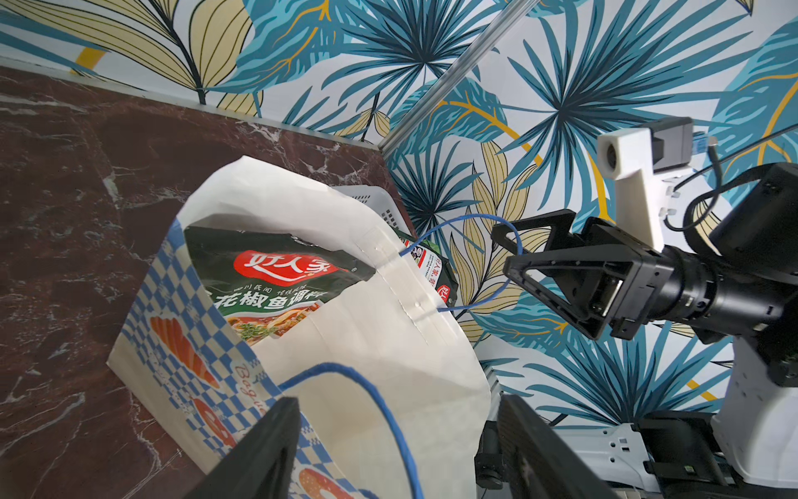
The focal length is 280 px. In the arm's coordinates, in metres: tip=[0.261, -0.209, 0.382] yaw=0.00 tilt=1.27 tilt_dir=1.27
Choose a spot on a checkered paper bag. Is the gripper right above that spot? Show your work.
Checkered paper bag: at (206, 381)
Spot straight below the gripper: (159, 463)
Gap right in the picture ~ -0.025 m (measured in the arm's xy plane; from this camera angle, the point appears right of the landing spot)
Gap up in the picture ~ 0.036 m
Picture right, in the arm's axes = (cos(yaw), sin(yaw)) = (cos(0.00), sin(0.00)) = (1.000, 0.000)
Picture up, in the arm's axes = (-sin(yaw), cos(yaw)) = (0.000, 1.000)
Move = gap right * picture right + gap up * picture up = -0.025 * (1.000, 0.000) + 0.036 * (0.000, 1.000) = (-0.025, 0.036) m
New position = tip + move = (0.261, -0.209) + (-0.025, 0.036) = (0.236, -0.173) m
Length of the move = sqrt((-0.025)**2 + 0.036**2) = 0.044 m
Lined up (within 0.02 m)? 0.044 >= 0.02, so no
